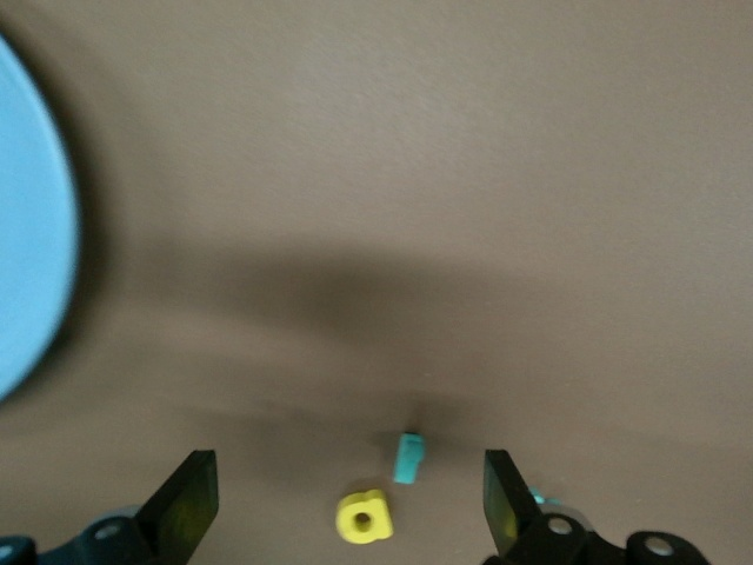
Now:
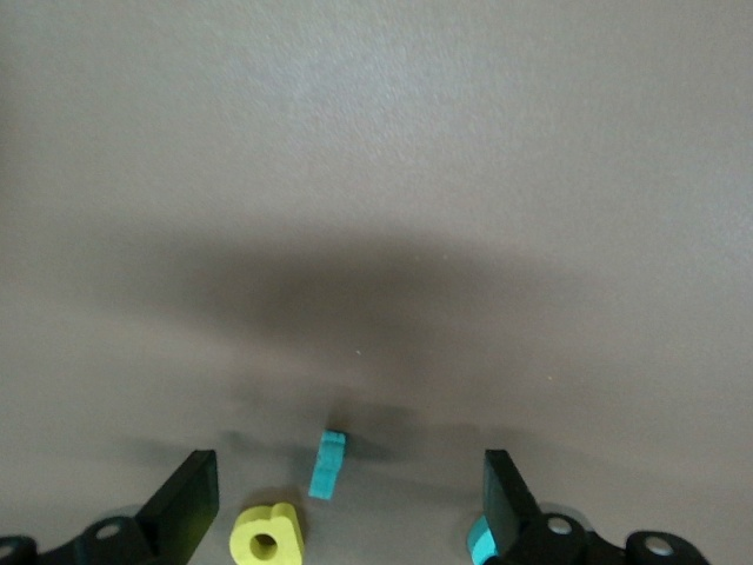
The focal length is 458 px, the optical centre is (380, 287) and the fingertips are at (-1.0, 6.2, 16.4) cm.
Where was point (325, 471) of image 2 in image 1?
[407, 462]
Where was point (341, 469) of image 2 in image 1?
[421, 460]
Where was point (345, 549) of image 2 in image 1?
[427, 522]
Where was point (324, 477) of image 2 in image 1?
[406, 467]
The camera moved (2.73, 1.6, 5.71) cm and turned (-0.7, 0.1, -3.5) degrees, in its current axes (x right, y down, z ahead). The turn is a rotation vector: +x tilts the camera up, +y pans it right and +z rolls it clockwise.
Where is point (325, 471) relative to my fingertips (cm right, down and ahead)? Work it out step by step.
In image 1: (407, 462)
Lens distortion: small
Corrected for the turn = (407, 462) rotated by (0.7, -0.1, 3.5) degrees = (396, 457)
Disparity in x = 396 - 325 = 71 px
Pixels from centre = 396 - 380 = 16 px
Depth = (focal length * move right - pixels from centre * move ahead) / disparity = (458 * 2.73 - 16 * 5.71) / 71 = (1250.34 - 91.36) / 71 = 1158.98 / 71 = 16.3 cm
Right of the camera = (x - centre x) * depth / focal length = (325 - 380) * 16.3 / 458 = -2.0 cm
Down from the camera = (y - centre y) * depth / focal length = (471 - 287) * 16.3 / 458 = 6.5 cm
From the fingertips = (right, down, depth) - fingertips = (-2.0, 6.5, 16.3) - (-1.0, 6.2, 16.4) = (-1.0, 0.3, -0.1) cm
If I closed now, would that point be between the fingertips? yes
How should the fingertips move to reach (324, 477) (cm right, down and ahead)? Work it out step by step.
In image 1: (406, 467)
Lens distortion: small
Corrected for the turn = (406, 467) rotated by (0.7, -0.1, 3.5) degrees = (394, 462)
Disparity in x = 394 - 324 = 70 px
Pixels from centre = 394 - 380 = 14 px
Depth = (focal length * move right - pixels from centre * move ahead) / disparity = (458 * 2.73 - 14 * 5.71) / 70 = (1250.34 - 79.94) / 70 = 1170.4 / 70 = 16.7 cm
Right of the camera = (x - centre x) * depth / focal length = (324 - 380) * 16.7 / 458 = -2.0 cm
Down from the camera = (y - centre y) * depth / focal length = (477 - 287) * 16.7 / 458 = 6.9 cm
From the fingertips = (right, down, depth) - fingertips = (-2.0, 6.9, 16.7) - (-1.0, 6.2, 16.4) = (-1.0, 0.7, 0.3) cm
If I closed now, would that point be between the fingertips? yes
